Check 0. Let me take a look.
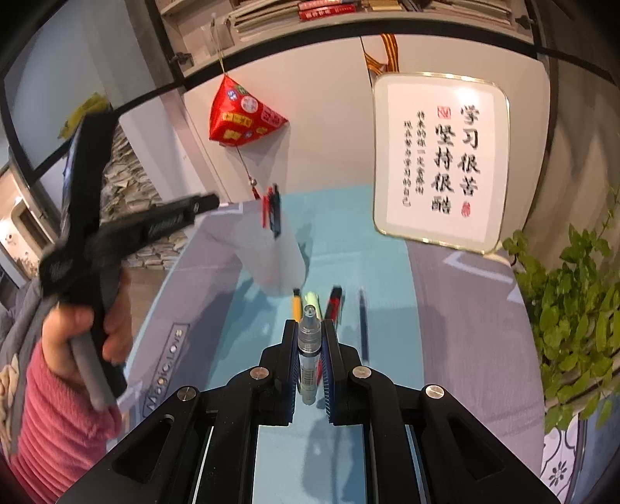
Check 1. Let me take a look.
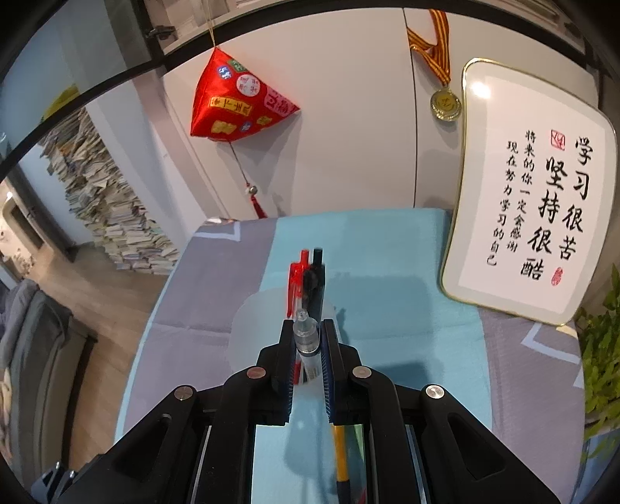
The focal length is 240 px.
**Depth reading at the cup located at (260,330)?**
Somewhere near 0.159 m.

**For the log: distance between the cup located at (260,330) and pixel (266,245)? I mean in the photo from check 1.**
Roughly 0.195 m in a straight line.

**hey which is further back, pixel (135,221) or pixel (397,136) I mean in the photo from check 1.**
pixel (135,221)

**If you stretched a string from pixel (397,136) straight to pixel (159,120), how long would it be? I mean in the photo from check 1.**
The distance is about 0.534 m.

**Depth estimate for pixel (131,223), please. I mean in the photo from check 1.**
Pixel (131,223) sits about 0.866 m away.

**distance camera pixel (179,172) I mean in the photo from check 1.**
That's 0.501 m.

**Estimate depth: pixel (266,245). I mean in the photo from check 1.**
Around 0.338 m.

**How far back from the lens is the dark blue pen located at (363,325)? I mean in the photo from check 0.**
Looks like 0.263 m.

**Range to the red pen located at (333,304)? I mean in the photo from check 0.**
It's 0.270 m away.

